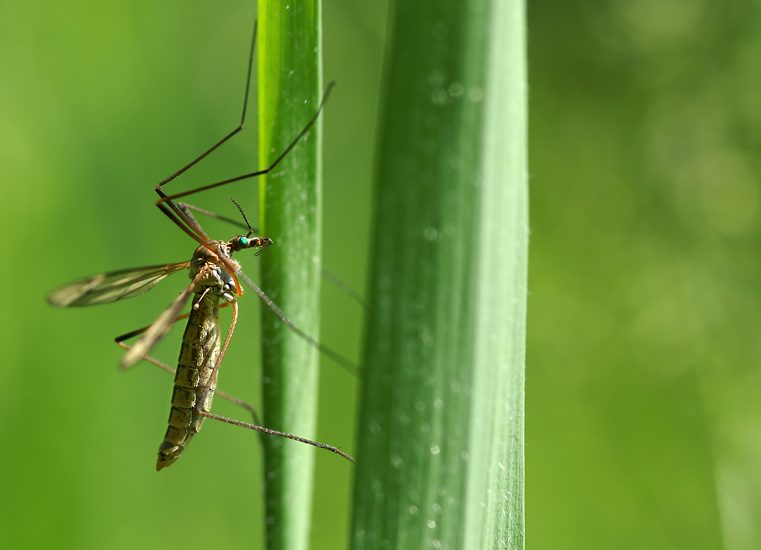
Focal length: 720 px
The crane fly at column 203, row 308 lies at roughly 5 cm from the camera.
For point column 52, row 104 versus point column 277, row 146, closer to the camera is point column 277, row 146.
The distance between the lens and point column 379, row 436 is 3 cm.
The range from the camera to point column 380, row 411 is 3 cm.
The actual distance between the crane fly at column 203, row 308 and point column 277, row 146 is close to 2 cm.
